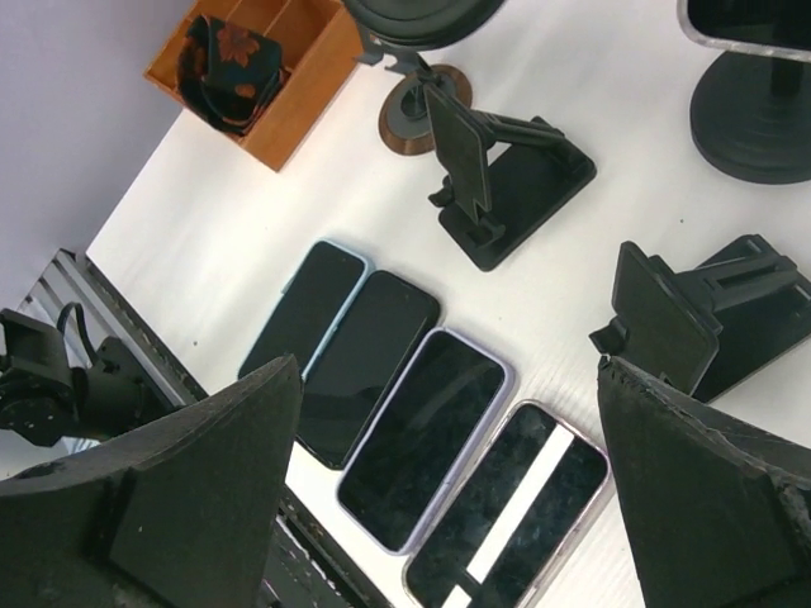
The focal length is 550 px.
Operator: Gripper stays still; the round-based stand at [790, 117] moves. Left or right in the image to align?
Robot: left
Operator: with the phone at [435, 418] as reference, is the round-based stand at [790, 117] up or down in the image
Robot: up
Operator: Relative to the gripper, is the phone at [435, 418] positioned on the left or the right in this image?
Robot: left
